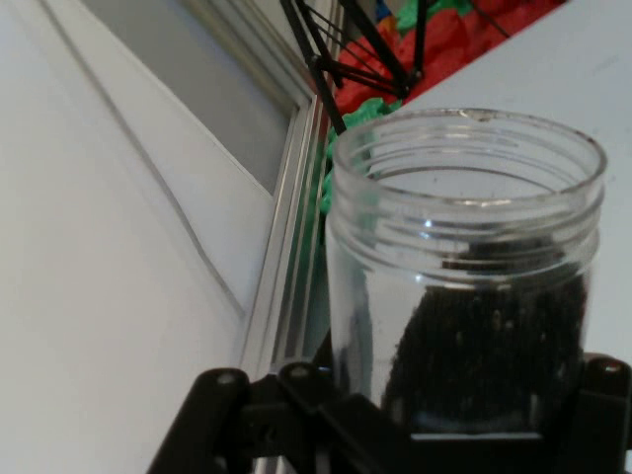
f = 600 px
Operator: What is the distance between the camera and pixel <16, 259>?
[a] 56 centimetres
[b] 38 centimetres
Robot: a
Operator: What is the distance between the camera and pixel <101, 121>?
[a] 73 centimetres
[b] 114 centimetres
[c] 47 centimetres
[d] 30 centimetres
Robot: a
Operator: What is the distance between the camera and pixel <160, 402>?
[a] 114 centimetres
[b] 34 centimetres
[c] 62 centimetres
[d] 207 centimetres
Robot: c
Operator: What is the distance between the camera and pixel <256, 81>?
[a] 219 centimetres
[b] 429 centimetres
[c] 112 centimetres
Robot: c
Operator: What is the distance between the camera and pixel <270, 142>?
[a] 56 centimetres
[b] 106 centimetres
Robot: b
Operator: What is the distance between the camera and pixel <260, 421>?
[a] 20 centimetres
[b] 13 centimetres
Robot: b
